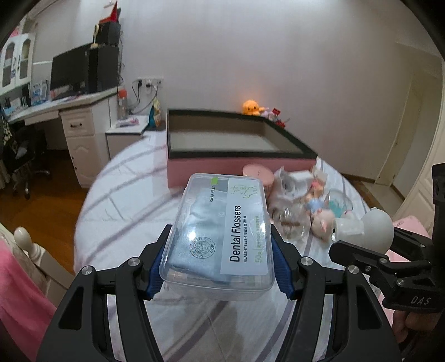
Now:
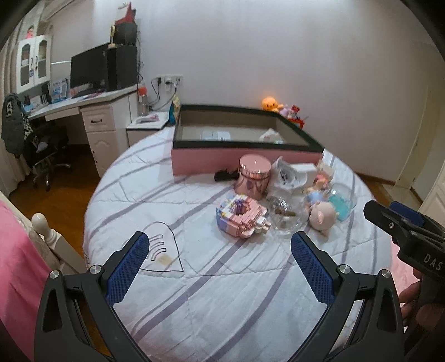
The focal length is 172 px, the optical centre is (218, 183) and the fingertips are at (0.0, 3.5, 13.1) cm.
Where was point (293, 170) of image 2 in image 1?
[292, 179]
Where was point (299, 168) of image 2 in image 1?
[297, 177]
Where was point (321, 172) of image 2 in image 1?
[316, 179]
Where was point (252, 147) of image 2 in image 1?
[251, 156]
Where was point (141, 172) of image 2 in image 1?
[132, 185]
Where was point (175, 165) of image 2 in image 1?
[171, 177]
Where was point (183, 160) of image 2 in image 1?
[180, 171]
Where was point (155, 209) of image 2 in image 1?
[155, 229]
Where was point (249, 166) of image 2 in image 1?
[253, 178]
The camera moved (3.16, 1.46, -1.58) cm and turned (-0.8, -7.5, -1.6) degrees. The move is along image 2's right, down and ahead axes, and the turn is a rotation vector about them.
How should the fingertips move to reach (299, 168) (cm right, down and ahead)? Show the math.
In image 1: (297, 177)
Lens distortion: small
Corrected for the turn = (297, 177) rotated by (0.8, 7.5, 1.6) degrees = (326, 177)
Disparity in x = 326 - 299 = 27 px
Pixels from centre = 326 - 218 = 108 px
Depth = (focal length * move right - pixels from centre * move ahead) / disparity = (172 * 3.16 - 108 * (-1.58)) / 27 = (543.52 - (-170.64)) / 27 = 714.16 / 27 = 26.5 cm
Right of the camera ~ 13.6 cm
Down from the camera ~ -2.5 cm
Offset = (right, down, depth) - fingertips = (13.6, -2.5, 26.5) - (0.0, 3.5, 13.1) = (13.6, -6.0, 13.4) cm
Is that point where the fingertips would close? no
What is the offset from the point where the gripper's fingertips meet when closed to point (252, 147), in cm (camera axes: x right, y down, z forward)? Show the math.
In image 1: (251, 156)
Lens distortion: small
Corrected for the turn = (251, 156) rotated by (0.8, 7.5, 1.6) degrees = (276, 154)
Disparity in x = 276 - 252 = 24 px
Pixels from centre = 276 - 218 = 58 px
Depth = (focal length * move right - pixels from centre * move ahead) / disparity = (172 * 3.16 - 58 * (-1.58)) / 24 = (543.52 - (-91.64)) / 24 = 635.16 / 24 = 26.5 cm
Right of the camera ~ 5.5 cm
Down from the camera ~ -5.8 cm
Offset = (right, down, depth) - fingertips = (5.5, -5.8, 26.5) - (0.0, 3.5, 13.1) = (5.5, -9.3, 13.4) cm
Is that point where the fingertips would close? no
